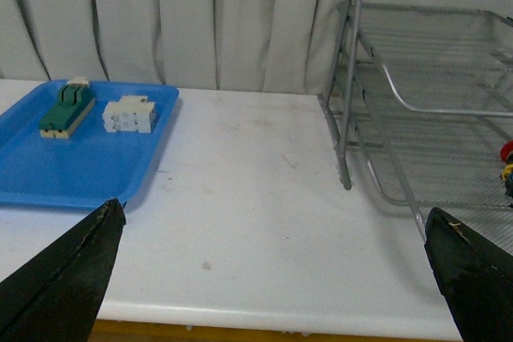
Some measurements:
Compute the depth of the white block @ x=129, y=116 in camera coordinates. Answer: About 59.2 cm.
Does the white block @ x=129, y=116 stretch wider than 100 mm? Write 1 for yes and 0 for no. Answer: 0
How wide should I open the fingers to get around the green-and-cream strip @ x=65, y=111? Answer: About 5.4 cm.
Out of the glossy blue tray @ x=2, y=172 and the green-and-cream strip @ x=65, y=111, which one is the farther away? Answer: The green-and-cream strip.
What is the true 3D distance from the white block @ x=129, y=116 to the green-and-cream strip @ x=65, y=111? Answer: About 11.0 cm.
